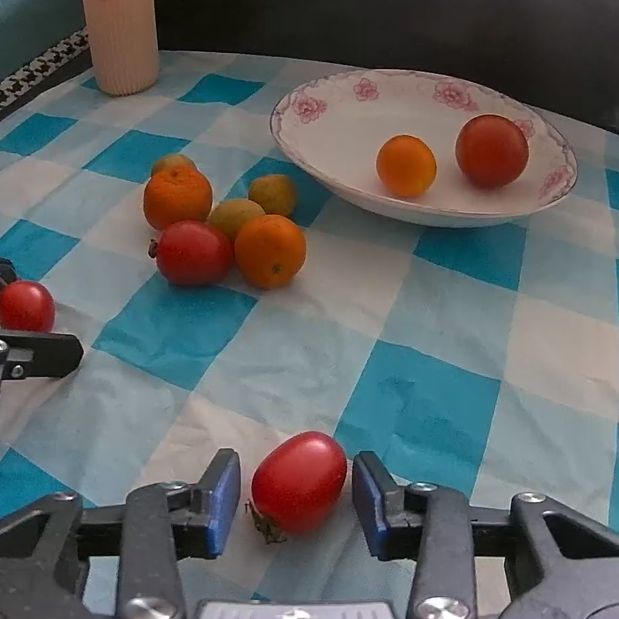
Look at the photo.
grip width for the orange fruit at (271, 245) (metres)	0.031
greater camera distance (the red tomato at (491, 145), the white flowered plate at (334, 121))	white flowered plate
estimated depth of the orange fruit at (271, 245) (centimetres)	21.0
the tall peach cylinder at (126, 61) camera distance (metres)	0.348
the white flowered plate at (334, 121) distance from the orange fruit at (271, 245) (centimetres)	14.9
